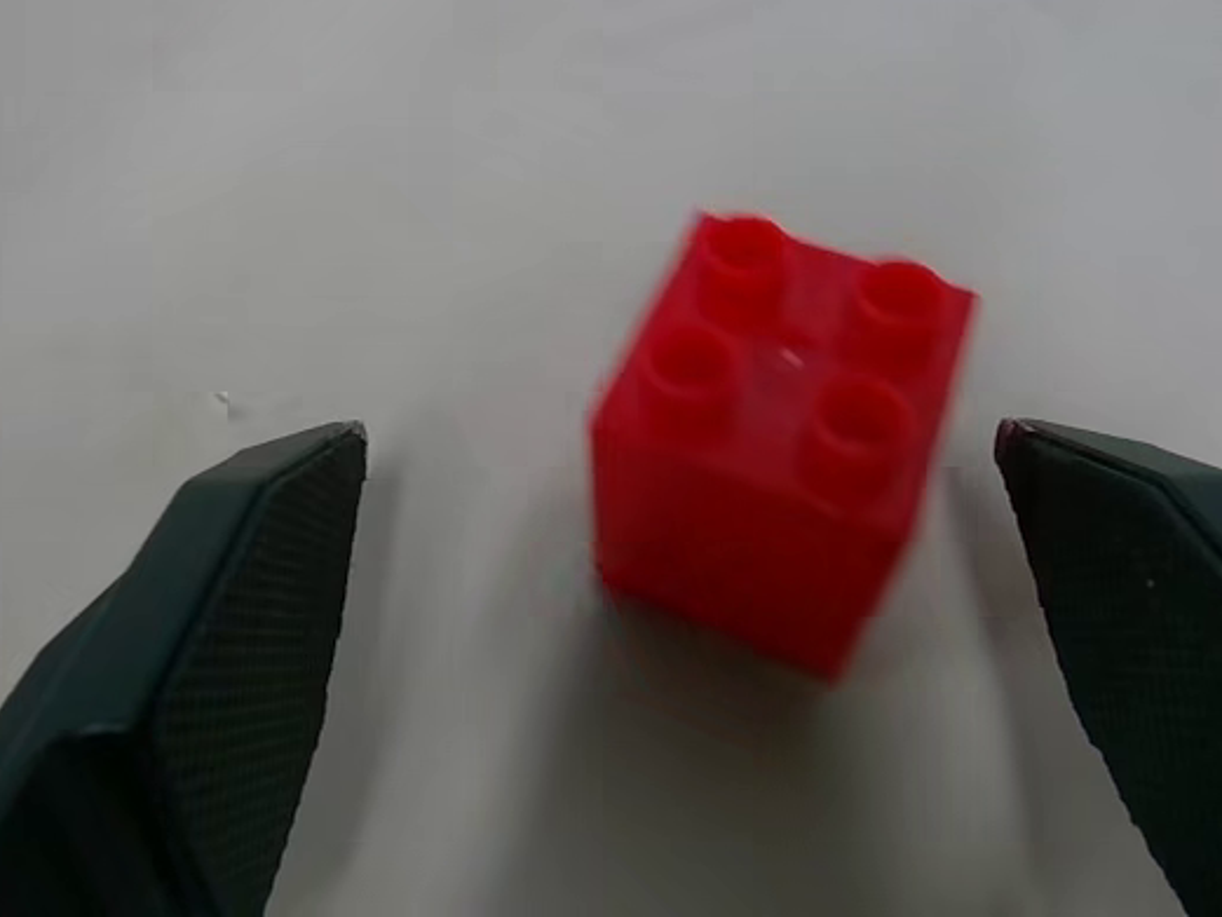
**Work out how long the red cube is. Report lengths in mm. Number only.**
43

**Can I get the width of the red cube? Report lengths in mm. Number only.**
30

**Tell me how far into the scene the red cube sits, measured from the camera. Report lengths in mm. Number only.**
84

